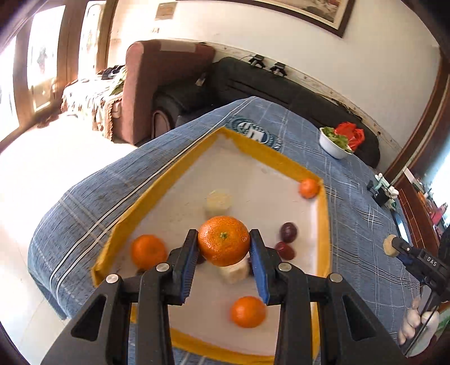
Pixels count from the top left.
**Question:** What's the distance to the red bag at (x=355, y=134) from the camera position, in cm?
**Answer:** That's 88.3cm.

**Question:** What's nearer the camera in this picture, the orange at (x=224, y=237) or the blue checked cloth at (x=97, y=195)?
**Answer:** Closer: the orange

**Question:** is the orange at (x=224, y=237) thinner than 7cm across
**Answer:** yes

